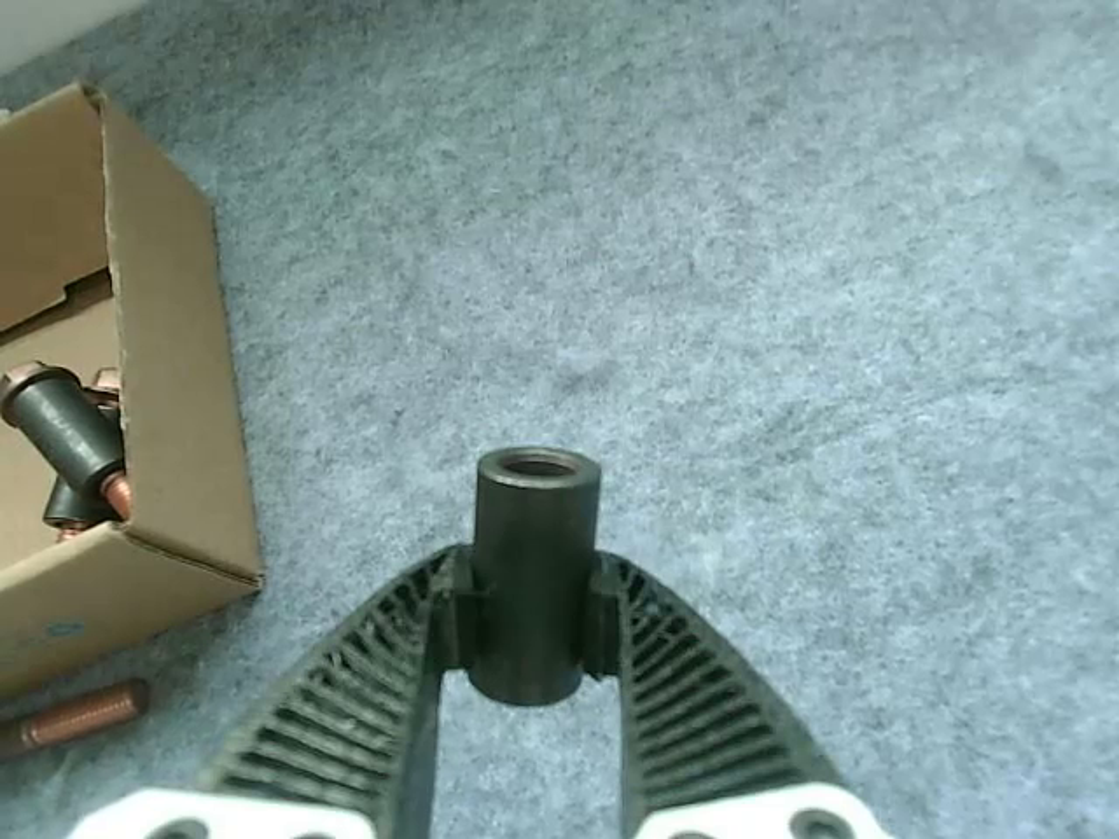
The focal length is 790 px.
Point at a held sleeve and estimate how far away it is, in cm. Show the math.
Location: (537, 523)
Opposite edges: (475, 573), (592, 579)
Apparent span = sqrt((592 - 475)^2 + (579 - 573)^2) = 117 px
Physical span ≈ 1.7 cm
Distance = focal length * physical span / apparent span = 790 * 1.7 / 117 = 11.5 cm
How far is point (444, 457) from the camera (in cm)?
20.9
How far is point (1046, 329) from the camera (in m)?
0.18
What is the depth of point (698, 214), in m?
0.22
